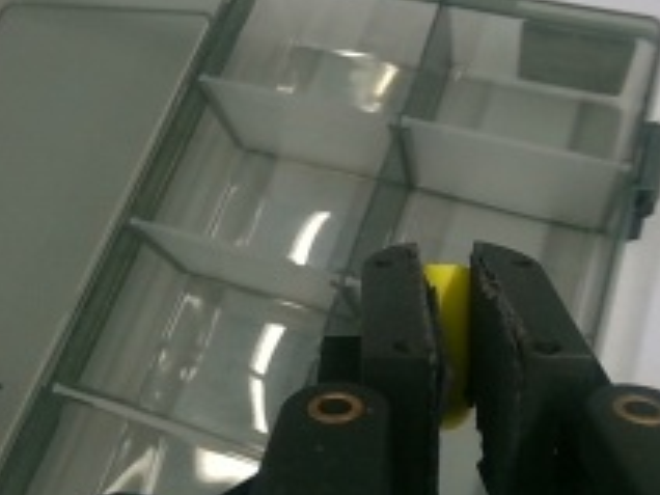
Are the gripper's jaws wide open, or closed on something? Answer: Closed on something yellow
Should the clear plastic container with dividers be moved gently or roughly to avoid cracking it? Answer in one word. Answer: Gently
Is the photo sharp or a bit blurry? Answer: A bit blurry
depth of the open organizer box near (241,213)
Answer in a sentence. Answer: It's 23.4 cm away.
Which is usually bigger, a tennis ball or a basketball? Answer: A basketball
